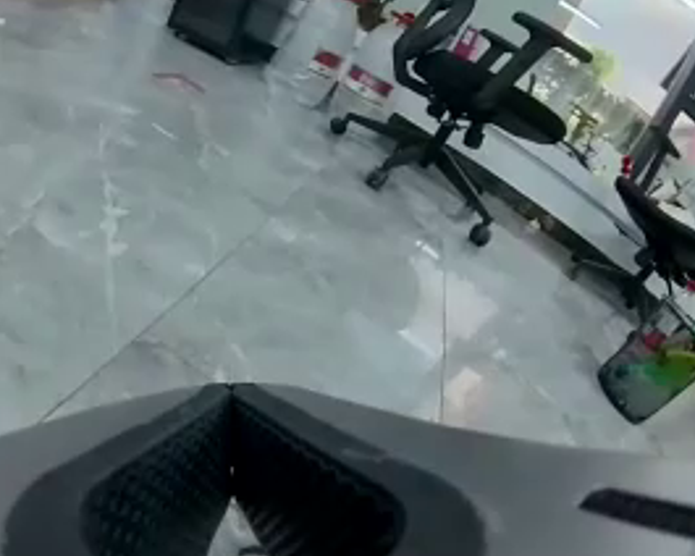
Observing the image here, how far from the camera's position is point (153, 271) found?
49.0 centimetres

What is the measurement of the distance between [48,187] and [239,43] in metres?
1.37

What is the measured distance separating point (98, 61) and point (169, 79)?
231 millimetres

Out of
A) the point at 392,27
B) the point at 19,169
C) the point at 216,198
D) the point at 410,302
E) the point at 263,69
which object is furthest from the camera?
the point at 263,69

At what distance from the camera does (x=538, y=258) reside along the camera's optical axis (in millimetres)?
1708

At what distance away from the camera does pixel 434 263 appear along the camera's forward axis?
1.04 m

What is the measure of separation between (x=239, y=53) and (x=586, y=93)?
6.217 ft

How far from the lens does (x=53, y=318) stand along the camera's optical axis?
0.35 metres

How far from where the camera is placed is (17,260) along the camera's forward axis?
0.36 meters

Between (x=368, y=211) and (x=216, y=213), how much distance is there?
49.2cm

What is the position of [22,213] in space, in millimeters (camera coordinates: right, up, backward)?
(-425, 69, -402)

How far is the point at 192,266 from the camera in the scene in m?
0.54

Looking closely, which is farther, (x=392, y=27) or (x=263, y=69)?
(x=263, y=69)

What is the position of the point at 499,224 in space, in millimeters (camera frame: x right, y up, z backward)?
(667, 216, -1760)

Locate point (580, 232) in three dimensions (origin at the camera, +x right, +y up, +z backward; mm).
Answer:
(1295, 205, -2172)

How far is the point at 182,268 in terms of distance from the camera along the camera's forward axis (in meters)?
0.53

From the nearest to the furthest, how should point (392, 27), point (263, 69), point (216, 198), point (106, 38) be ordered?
point (216, 198) → point (106, 38) → point (392, 27) → point (263, 69)

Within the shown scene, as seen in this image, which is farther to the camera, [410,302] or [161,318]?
[410,302]

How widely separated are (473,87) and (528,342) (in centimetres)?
72.4

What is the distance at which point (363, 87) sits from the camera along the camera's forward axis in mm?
1582

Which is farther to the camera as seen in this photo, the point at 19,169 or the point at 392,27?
the point at 392,27

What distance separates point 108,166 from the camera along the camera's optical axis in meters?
0.58

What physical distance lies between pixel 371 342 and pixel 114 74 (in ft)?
3.10
